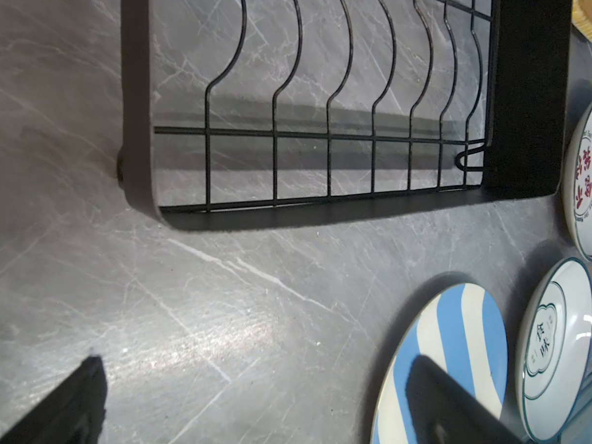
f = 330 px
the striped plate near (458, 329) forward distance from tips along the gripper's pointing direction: 15 cm
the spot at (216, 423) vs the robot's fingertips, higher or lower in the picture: Lower
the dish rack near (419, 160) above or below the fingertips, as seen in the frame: Above
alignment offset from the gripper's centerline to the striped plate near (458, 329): Right by 18 cm, down by 16 cm
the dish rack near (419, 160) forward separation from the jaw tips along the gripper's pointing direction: 18 cm
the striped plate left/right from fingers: Right by 18 cm
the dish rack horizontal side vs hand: Right
